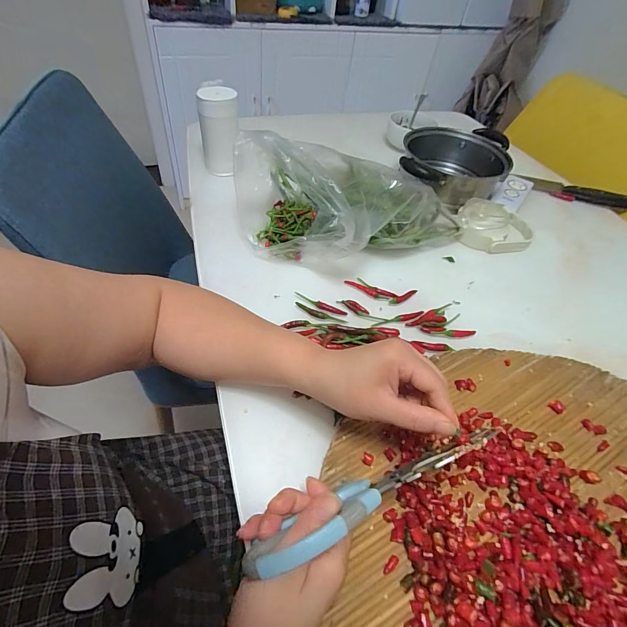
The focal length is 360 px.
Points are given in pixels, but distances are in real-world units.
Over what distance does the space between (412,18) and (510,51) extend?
43.1cm

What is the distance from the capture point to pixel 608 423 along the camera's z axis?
40.3cm

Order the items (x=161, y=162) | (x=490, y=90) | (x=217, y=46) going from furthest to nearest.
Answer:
(x=161, y=162)
(x=490, y=90)
(x=217, y=46)

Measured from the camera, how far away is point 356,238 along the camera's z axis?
1.480ft

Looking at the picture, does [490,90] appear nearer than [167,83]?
No

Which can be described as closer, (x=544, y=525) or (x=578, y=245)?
(x=544, y=525)

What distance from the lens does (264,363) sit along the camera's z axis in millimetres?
342

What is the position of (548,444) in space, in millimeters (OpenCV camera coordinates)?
(236, 132, 378)

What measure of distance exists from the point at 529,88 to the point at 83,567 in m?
2.090

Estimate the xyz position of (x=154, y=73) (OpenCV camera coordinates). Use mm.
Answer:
(-680, -1020, 1474)

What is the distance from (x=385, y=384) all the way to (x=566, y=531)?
196 mm

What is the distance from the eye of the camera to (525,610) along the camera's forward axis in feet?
0.910

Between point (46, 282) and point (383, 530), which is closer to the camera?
point (46, 282)

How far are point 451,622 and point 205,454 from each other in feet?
1.251

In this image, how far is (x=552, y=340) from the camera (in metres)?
0.489

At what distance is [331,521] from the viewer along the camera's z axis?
241mm

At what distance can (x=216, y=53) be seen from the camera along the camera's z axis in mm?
1307

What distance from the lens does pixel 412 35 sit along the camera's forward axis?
152.5 cm

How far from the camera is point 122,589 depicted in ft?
0.875

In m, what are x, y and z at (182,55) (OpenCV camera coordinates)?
(-0.481, -0.941, 1.271)

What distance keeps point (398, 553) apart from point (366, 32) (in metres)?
1.801

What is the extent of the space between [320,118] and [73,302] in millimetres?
819

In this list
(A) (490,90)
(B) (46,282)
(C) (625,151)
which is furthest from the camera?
(A) (490,90)
